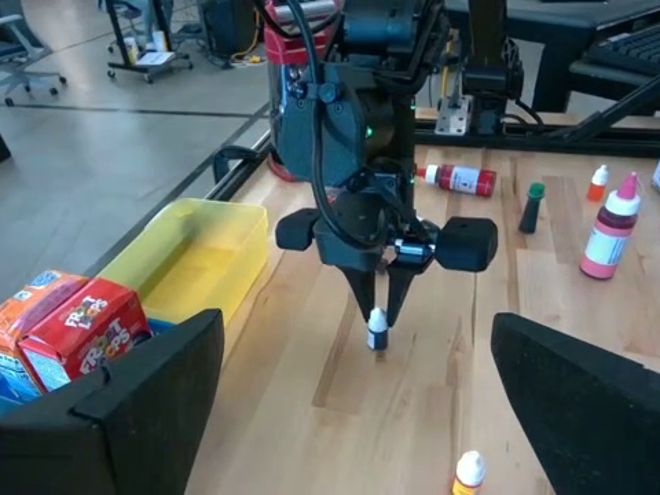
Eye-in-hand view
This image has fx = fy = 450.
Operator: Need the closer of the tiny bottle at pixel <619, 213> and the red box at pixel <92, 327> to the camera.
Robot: red box
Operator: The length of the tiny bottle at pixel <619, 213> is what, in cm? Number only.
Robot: 10.0
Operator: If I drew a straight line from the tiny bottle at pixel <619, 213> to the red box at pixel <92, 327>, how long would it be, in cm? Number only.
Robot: 43.7
